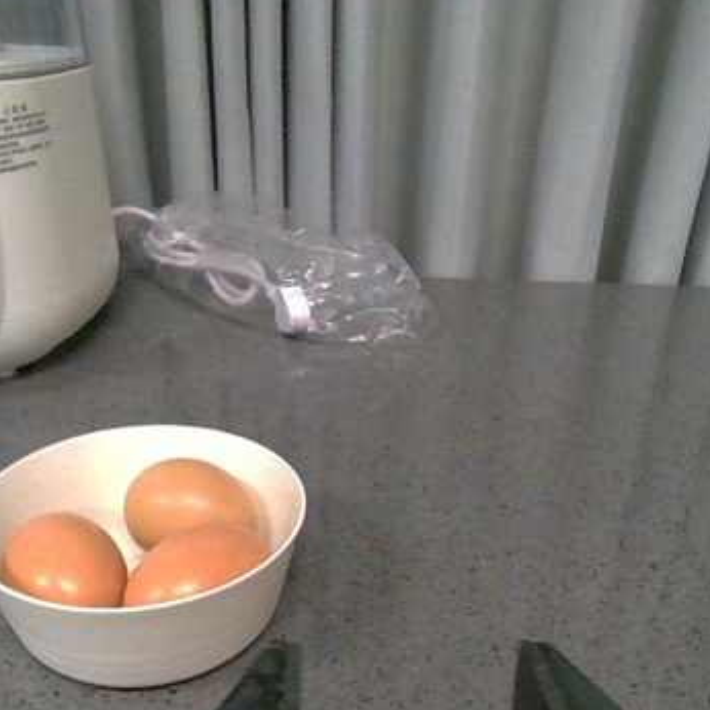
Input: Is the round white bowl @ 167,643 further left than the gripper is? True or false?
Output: True
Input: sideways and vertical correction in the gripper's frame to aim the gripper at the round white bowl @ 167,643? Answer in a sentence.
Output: It's 2.3 inches left and 4.1 inches down in the gripper's frame.
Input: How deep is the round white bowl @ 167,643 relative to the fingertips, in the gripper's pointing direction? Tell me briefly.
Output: Approx. 4.7 inches.
